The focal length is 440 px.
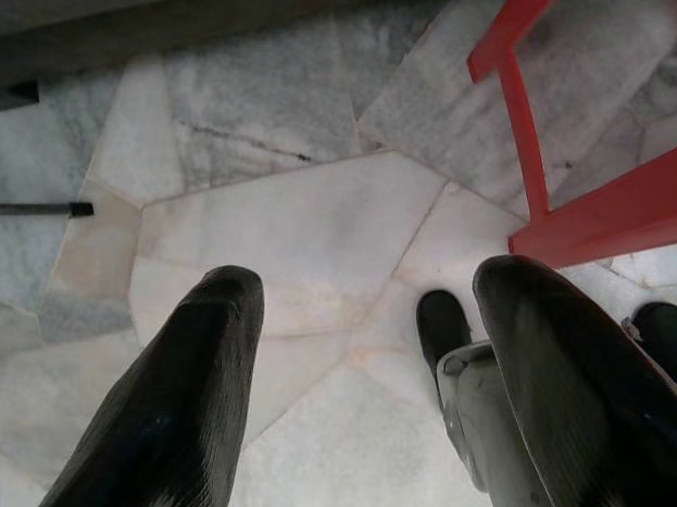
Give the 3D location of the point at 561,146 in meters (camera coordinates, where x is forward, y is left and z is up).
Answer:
(0.628, -0.319, 0.154)

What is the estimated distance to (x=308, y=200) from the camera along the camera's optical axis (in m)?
0.69

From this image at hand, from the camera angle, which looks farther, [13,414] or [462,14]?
[13,414]

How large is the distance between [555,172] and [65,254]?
0.79m

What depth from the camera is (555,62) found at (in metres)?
0.63

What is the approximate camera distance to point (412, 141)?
0.66m

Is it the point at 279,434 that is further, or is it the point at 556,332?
the point at 279,434

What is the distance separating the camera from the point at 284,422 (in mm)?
687

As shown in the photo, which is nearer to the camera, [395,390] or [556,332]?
[556,332]

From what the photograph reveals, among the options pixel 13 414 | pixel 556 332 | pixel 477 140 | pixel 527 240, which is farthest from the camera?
pixel 13 414

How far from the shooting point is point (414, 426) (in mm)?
657

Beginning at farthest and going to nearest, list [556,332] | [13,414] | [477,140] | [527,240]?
[13,414], [477,140], [527,240], [556,332]

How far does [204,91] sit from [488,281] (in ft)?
2.34

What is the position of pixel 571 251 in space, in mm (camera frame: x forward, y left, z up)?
(464, -246, 2)

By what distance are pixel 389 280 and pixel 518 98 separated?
30.1cm

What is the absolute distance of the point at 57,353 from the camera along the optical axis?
751 mm

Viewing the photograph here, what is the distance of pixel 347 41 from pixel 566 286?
0.68m

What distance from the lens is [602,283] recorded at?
622 millimetres

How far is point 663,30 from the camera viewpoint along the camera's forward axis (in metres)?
0.61

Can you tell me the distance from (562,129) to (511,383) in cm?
64.5

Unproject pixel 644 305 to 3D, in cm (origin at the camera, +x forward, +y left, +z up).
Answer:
(61.3, -43.0, -7.3)

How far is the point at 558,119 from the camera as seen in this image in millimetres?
629

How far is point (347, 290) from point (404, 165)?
0.21m
